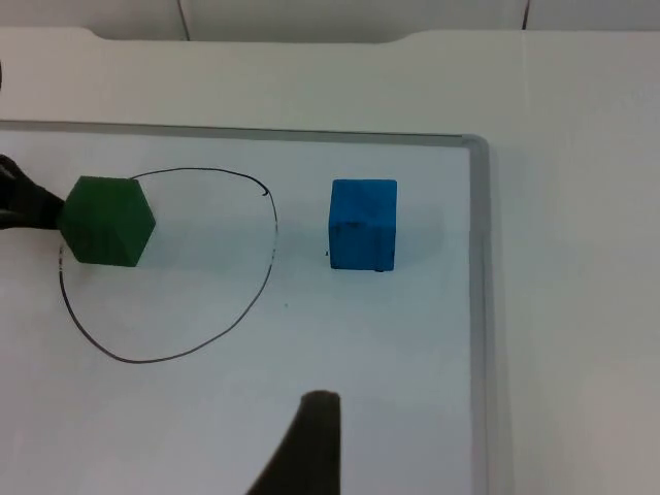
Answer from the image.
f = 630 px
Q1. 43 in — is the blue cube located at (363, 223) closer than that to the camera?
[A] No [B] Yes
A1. B

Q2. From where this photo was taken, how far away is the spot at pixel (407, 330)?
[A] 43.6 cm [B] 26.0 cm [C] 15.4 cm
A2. A

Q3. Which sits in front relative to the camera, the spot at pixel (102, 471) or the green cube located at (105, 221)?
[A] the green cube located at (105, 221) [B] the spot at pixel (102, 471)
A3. B

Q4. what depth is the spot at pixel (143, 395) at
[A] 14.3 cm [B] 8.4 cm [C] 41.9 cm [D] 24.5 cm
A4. C

